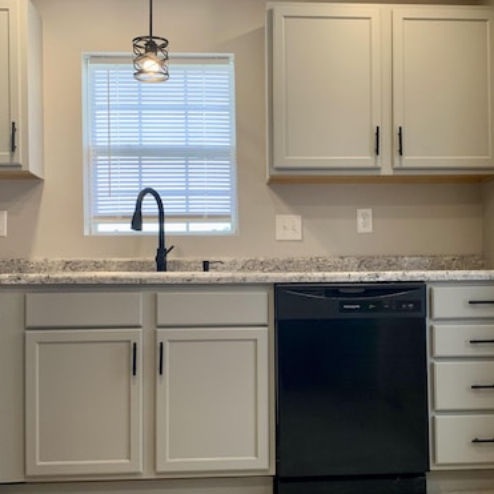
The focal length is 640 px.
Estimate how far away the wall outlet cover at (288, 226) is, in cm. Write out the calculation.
Edges: (275, 227), (302, 227)
Actual size ≈ 13.4 cm
Size in pixels = 302 - 275 = 27 px
Distance = focal length * actual size / size in pixels = 640 * 13.4 / 27 = 317.6 cm
